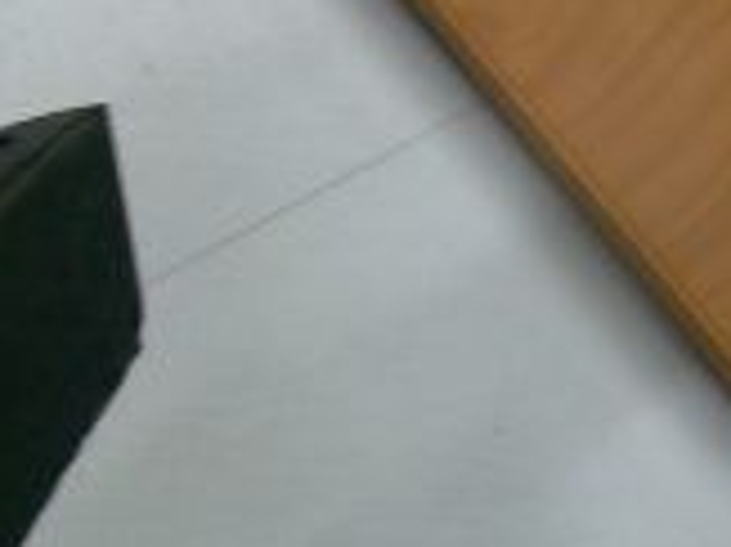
Q1. Is the spot at <275, 127> nearer the camera than the spot at <217, 473>, or is it the reverse?
A1. The spot at <217, 473>

Q2. Estimate, in the real 3D scene, the distance from the spot at <621, 302> to the spot at <688, 235>.
A2. Approximately 2 centimeters

Q3. Where along the depth axis is the spot at <549, 230>, counting from the camera?
A3. Approximately 19 centimeters

Q4. Give me the depth of the spot at <670, 20>.
A4. Approximately 21 centimeters

Q5. So how far is the spot at <275, 127> from the spot at <674, 208>?
A5. Approximately 8 centimeters

Q6. Could you estimate how far the spot at <621, 302> is from the camera?
A6. Approximately 18 centimeters

Q7. Give me the range from the camera to the spot at <688, 235>.
A7. Approximately 19 centimeters

